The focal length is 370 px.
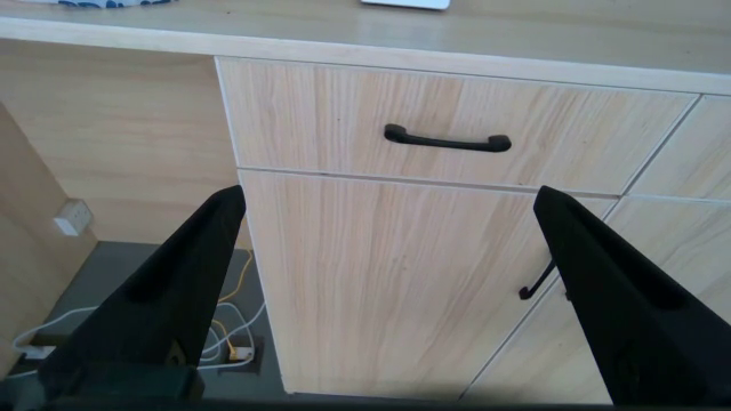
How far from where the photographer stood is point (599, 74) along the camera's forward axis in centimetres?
33.5

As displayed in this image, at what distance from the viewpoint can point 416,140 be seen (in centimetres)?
36.8

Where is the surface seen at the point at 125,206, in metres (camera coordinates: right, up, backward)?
(-0.738, 0.027, -1.181)

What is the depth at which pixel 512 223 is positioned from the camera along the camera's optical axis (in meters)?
0.472

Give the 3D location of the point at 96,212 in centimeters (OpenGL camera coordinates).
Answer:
(-84.6, 0.7, -121.0)

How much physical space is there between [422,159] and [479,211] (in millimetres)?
109

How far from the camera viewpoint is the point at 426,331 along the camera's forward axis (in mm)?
684

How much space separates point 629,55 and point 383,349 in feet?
1.982

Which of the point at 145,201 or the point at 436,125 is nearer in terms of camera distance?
the point at 436,125

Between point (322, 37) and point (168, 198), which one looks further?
point (168, 198)

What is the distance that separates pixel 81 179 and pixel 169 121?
390 mm

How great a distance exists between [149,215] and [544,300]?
45.03 inches

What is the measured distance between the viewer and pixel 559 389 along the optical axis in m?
0.873

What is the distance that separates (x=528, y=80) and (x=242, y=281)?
3.533 feet

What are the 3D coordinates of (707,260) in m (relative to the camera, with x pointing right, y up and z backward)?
(0.472, -0.063, -0.527)

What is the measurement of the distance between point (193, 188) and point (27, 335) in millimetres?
596

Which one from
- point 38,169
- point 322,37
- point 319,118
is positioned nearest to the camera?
point 322,37

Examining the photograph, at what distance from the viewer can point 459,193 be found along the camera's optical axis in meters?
0.437

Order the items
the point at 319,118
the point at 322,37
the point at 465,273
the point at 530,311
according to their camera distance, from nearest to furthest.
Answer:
the point at 322,37
the point at 319,118
the point at 465,273
the point at 530,311

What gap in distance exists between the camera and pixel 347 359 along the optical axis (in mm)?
782

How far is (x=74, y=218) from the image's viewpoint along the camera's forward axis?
44.87 inches

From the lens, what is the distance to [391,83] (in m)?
0.342

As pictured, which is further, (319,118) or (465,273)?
(465,273)
